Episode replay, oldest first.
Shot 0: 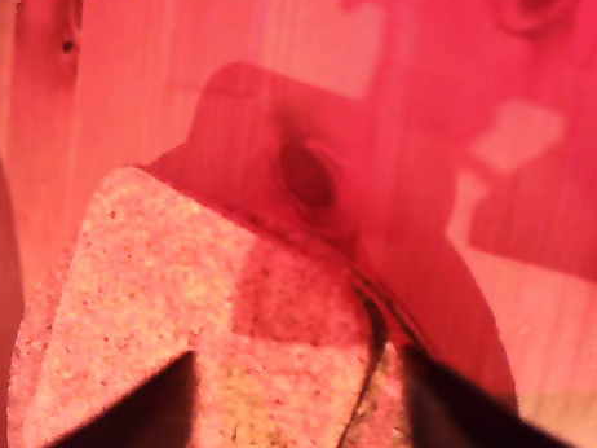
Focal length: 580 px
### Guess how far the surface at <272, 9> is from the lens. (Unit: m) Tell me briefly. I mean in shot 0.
The depth at the surface at <272, 9> is 0.202 metres.

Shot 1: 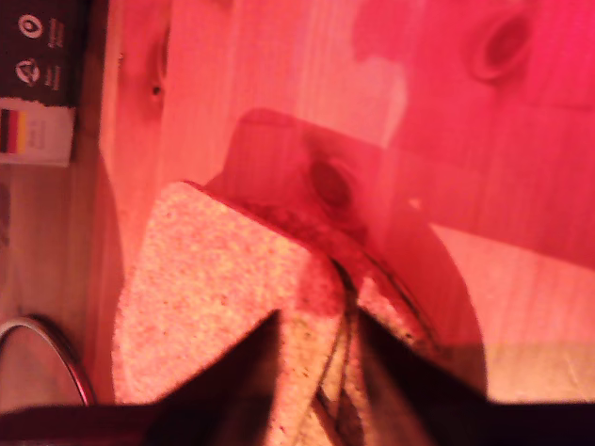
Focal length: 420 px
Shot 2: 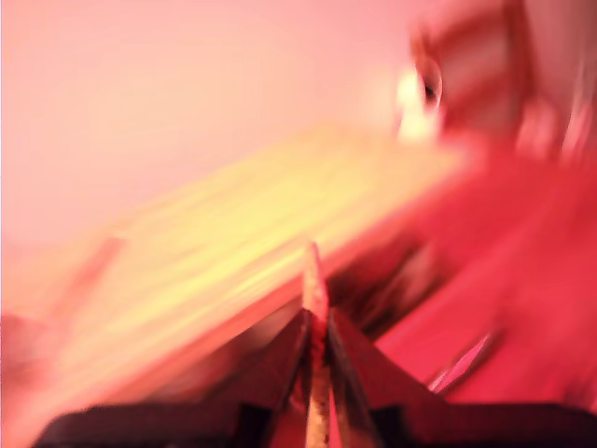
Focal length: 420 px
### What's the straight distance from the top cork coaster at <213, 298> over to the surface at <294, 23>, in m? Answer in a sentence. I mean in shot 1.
The Euclidean distance from the top cork coaster at <213, 298> to the surface at <294, 23> measures 0.133 metres.

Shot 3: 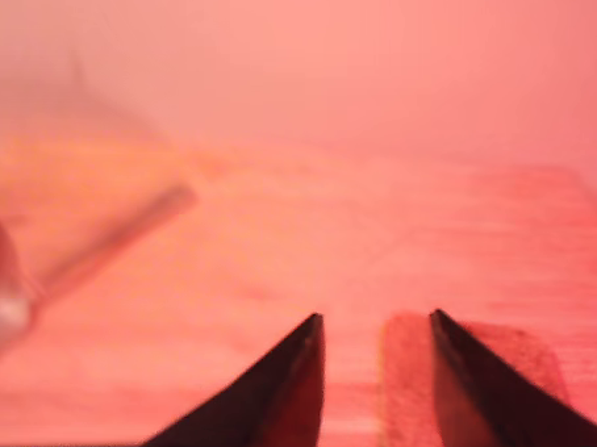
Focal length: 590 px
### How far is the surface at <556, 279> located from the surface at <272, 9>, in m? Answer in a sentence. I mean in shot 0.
The direct distance between the surface at <556, 279> and the surface at <272, 9> works out to 0.125 metres.

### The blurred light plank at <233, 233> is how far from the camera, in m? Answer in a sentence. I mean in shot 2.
From where the picture was taken, the blurred light plank at <233, 233> is about 0.417 metres away.

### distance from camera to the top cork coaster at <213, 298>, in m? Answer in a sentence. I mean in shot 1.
Along the camera's viewing axis, the top cork coaster at <213, 298> is 0.168 metres out.

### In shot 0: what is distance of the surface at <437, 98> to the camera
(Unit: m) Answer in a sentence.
The distance between the lens and the surface at <437, 98> is 0.172 metres.

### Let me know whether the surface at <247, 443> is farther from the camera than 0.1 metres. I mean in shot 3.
no

